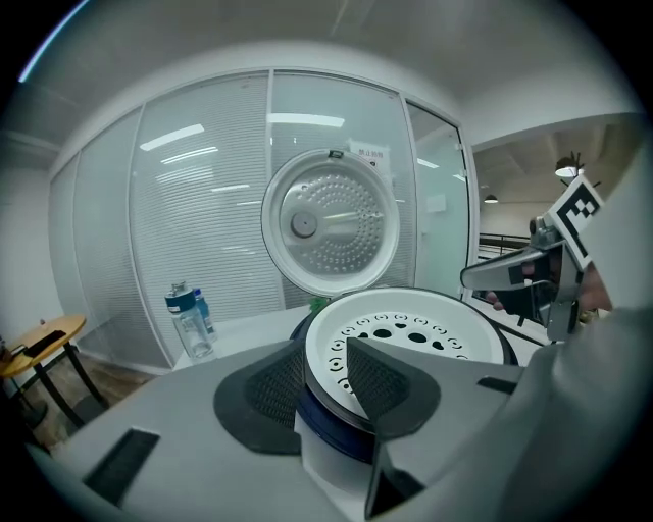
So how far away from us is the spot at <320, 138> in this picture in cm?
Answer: 71.1 cm
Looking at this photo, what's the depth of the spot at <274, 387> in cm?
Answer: 7.0 cm
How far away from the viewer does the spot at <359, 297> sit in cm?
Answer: 22.9 cm
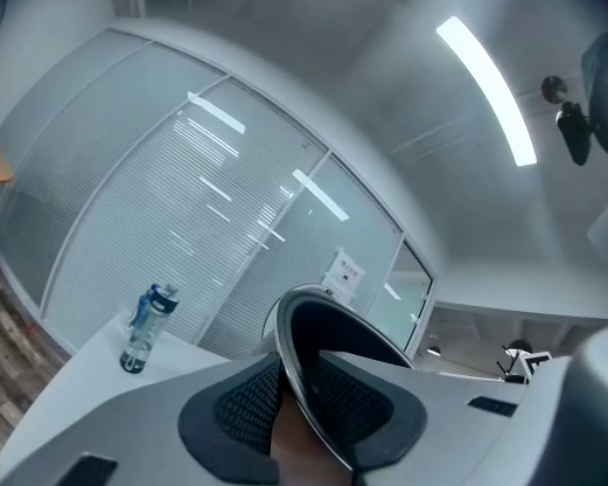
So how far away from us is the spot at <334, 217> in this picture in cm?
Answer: 139.8 cm
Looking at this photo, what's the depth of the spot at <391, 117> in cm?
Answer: 161.7 cm
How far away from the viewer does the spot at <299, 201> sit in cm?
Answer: 128.2 cm
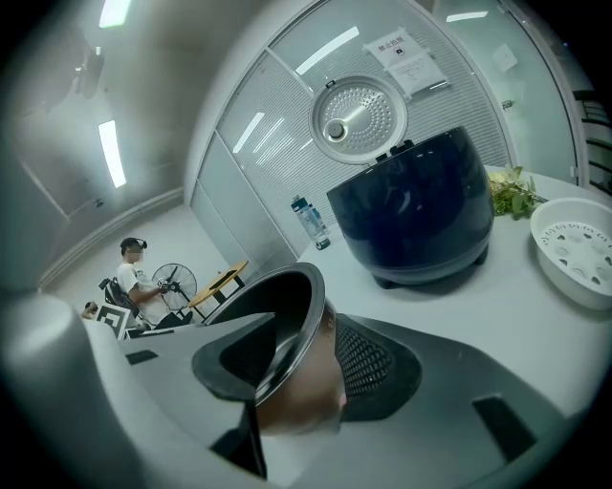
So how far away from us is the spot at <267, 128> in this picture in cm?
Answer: 109.7 cm
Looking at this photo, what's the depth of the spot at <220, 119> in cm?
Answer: 124.8 cm
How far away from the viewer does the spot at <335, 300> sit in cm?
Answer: 31.1 cm
